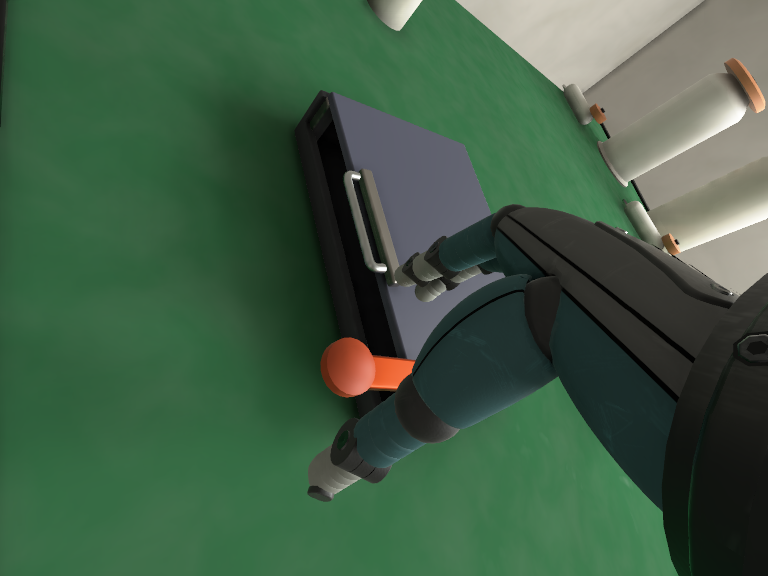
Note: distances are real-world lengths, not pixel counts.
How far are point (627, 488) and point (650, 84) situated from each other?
110.65 inches

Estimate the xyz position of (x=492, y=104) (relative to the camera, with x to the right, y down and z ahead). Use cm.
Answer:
(20.7, -35.0, 69.6)

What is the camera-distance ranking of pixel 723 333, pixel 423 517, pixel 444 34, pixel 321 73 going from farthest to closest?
pixel 444 34 > pixel 321 73 > pixel 423 517 > pixel 723 333

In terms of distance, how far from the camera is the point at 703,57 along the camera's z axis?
213.8cm

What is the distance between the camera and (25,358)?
0.161m

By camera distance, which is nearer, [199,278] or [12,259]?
[12,259]

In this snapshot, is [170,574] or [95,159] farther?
[95,159]

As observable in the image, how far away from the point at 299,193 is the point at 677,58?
2.987m

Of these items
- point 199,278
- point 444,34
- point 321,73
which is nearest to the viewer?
point 199,278

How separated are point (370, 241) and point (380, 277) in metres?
0.027

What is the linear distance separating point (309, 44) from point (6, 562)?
0.450 metres

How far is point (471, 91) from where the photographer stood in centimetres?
65.2

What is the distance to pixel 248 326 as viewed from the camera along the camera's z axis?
229mm

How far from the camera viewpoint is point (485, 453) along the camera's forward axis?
31.6cm

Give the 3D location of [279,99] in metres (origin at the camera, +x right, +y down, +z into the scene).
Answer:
(-0.094, -0.170, 0.329)

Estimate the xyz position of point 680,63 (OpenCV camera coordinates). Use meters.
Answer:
(1.799, -1.362, 2.218)

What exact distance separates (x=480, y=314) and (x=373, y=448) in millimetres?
49

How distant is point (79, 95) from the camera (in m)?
0.220

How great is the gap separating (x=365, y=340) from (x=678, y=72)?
9.816 feet

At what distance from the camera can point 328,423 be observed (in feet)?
0.779

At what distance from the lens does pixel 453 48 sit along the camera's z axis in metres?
0.683

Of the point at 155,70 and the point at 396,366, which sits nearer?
the point at 396,366

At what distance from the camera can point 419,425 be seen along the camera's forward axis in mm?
89
